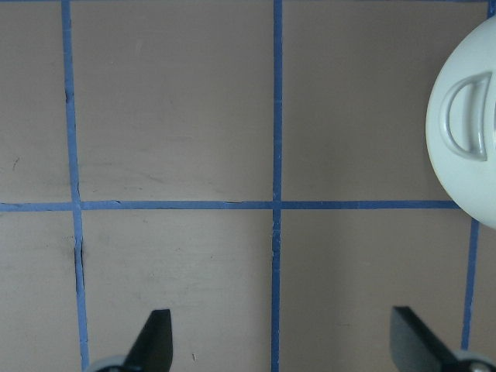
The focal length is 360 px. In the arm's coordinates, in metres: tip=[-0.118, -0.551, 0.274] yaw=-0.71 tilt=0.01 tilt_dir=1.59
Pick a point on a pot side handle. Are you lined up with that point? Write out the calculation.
Pot side handle: at (465, 129)
Going straight down, the gripper lands at: (262, 213)
Error right in the picture ≈ 0.176 m
Error up in the picture ≈ 0.092 m
Picture right, in the arm's axes = (cos(yaw), sin(yaw)) = (cos(-0.71), sin(-0.71)) = (0.758, -0.652)
Picture up, in the arm's axes = (-sin(yaw), cos(yaw)) = (0.652, 0.758)
Move = error right × picture right + error up × picture up = 0.176 × (0.758, -0.652) + 0.092 × (0.652, 0.758) = (0.193, -0.045) m
Goal = tip + move = (-0.118, -0.551) + (0.193, -0.045) = (0.075, -0.596) m
Length of the move = √(0.193² + (-0.045)²) = 0.198 m
Lined up (within 0.02 m)? 0.198 ≥ 0.02, so no
